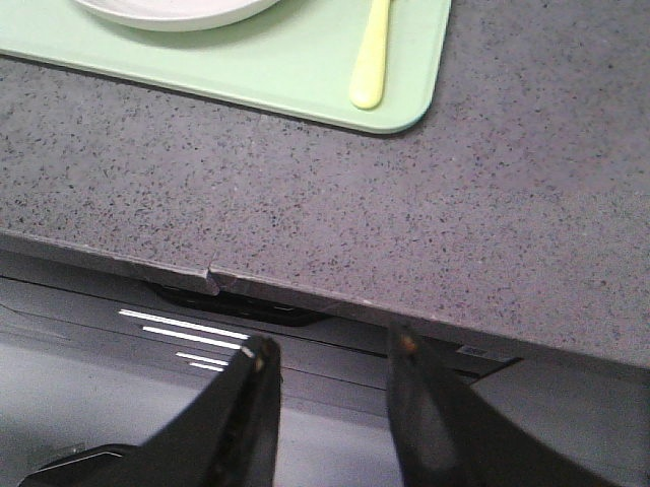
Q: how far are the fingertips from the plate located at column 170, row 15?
341 mm
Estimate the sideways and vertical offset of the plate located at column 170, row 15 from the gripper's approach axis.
left: 118 mm, then up: 90 mm
